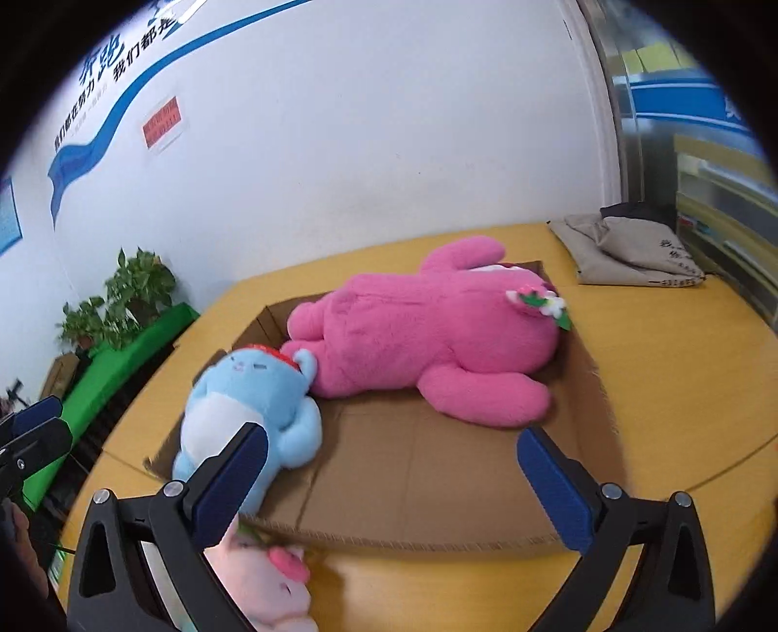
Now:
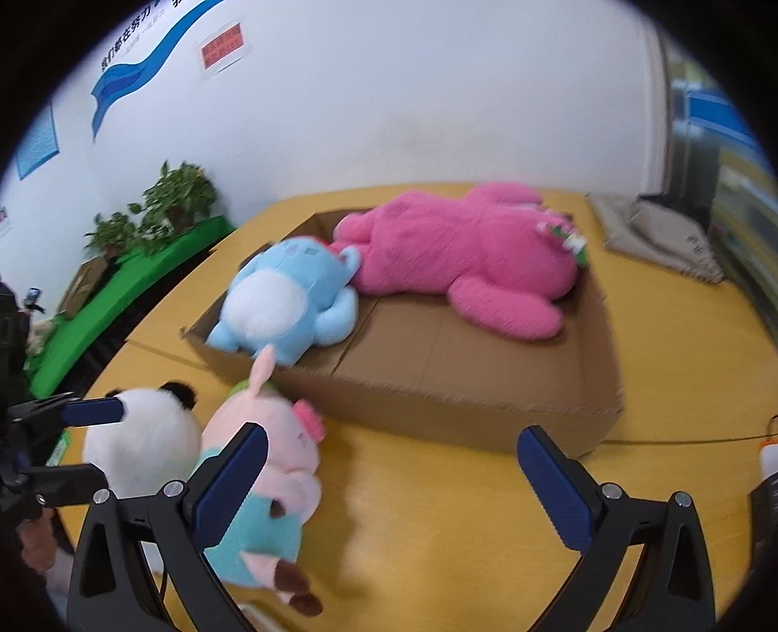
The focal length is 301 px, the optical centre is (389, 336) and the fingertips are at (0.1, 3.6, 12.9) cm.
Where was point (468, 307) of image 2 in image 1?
[443, 402]
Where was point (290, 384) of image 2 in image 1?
[261, 530]
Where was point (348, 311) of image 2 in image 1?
[312, 426]
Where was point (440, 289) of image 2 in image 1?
[409, 384]
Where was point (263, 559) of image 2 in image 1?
out of view
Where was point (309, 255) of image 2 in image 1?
[258, 370]
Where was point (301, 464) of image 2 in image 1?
[289, 612]
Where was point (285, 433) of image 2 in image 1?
[266, 587]
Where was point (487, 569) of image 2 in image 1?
out of view
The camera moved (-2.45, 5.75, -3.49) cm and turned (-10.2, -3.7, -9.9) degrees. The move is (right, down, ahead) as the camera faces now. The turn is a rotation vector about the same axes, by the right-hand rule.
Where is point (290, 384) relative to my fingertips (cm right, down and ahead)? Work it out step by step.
In image 1: (261, 530)
Lens distortion: too large to triangulate
Depth ≈ 26.0 cm
Right of the camera ≈ -9.0 cm
Down from the camera ≈ 4.4 cm
Offset = (right, down, depth) - fingertips = (-9.0, 4.4, 26.0) - (0.1, 3.6, 12.9) = (-9.1, 0.8, 13.1) cm
Between the fingers? no
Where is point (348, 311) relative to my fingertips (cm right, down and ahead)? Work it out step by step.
In image 1: (312, 426)
Lens distortion: too large to triangulate
Depth ≈ 35.2 cm
Right of the camera = (x - centre x) · depth / focal length = (348 - 389) · 35.2 / 301 = -4.8 cm
Down from the camera = (y - centre y) · depth / focal length = (311 - 336) · 35.2 / 301 = -2.9 cm
Offset = (right, down, depth) - fingertips = (-4.8, -2.9, 35.2) - (0.1, 3.6, 12.9) = (-4.9, -6.5, 22.3) cm
Between the fingers? no
